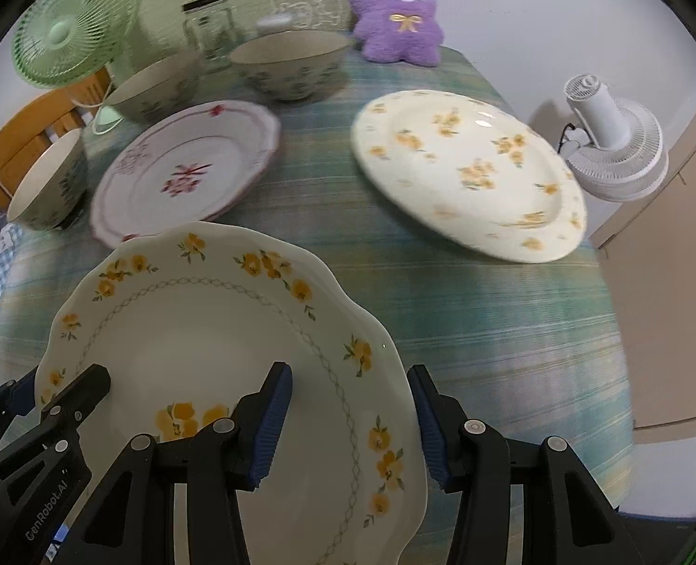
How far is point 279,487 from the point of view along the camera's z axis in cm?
10.2

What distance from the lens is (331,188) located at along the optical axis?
8.25 inches

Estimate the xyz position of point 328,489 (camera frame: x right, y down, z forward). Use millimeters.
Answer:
(-8, 86, 98)

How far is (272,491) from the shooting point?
0.330ft

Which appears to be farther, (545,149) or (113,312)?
(545,149)

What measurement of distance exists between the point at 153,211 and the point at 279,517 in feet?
0.76

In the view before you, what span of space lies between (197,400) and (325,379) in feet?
0.22

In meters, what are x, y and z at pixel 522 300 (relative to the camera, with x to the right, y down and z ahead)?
(0.121, 0.011, 0.175)

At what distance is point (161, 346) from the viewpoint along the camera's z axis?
0.413 ft

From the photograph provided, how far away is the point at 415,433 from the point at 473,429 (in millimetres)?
24

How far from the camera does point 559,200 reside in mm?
183

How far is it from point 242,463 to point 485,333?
0.15 metres

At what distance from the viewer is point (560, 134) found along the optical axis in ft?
1.82

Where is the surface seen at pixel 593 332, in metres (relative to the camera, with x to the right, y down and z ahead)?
(0.195, 0.036, 0.165)

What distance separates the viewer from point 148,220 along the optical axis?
0.19 m

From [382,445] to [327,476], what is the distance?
0.100 ft

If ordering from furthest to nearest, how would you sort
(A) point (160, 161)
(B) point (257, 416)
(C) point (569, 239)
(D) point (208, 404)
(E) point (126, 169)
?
(A) point (160, 161), (E) point (126, 169), (C) point (569, 239), (D) point (208, 404), (B) point (257, 416)

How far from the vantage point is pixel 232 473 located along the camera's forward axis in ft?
0.19

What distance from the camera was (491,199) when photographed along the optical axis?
208 mm

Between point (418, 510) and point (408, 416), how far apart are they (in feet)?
0.12

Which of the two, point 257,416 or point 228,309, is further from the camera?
point 228,309

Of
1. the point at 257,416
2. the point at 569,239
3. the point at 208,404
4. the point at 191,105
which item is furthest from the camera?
the point at 191,105
